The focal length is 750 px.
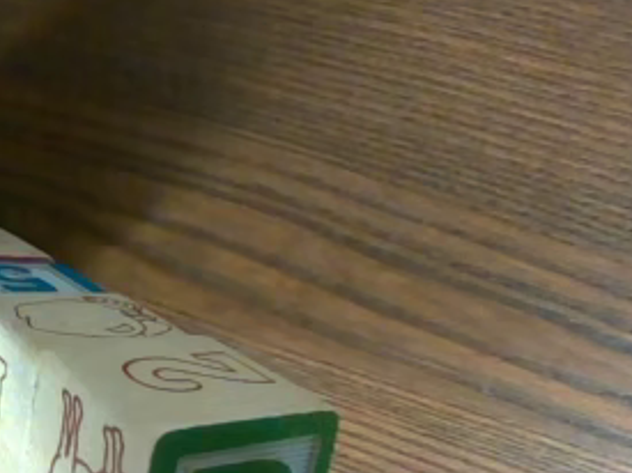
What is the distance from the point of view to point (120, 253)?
183 mm

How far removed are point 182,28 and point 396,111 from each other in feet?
0.178

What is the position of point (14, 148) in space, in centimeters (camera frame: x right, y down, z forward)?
(-7.7, -2.2, 18.7)

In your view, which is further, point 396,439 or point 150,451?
point 396,439

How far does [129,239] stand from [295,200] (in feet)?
0.140

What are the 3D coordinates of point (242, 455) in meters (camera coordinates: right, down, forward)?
(-0.009, 0.027, 0.090)

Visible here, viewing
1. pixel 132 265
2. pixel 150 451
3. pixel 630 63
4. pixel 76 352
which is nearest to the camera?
pixel 150 451

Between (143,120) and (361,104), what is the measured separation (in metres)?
0.053

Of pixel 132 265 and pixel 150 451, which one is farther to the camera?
pixel 132 265

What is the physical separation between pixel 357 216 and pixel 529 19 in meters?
0.055

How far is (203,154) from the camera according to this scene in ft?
0.584

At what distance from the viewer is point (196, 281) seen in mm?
180

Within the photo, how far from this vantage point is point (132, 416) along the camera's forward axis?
87 millimetres

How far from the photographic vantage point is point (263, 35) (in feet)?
0.572

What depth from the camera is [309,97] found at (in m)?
0.173

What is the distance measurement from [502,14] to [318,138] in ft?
0.154

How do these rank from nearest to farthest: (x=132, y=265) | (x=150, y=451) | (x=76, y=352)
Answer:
(x=150, y=451), (x=76, y=352), (x=132, y=265)

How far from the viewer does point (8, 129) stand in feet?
0.613

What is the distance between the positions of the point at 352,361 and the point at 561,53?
0.266 feet

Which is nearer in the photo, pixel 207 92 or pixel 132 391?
pixel 132 391

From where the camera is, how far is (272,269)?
0.177 m

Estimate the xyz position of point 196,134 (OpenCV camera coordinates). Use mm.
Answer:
(-29, -24, 178)

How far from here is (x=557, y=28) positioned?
16.3 cm
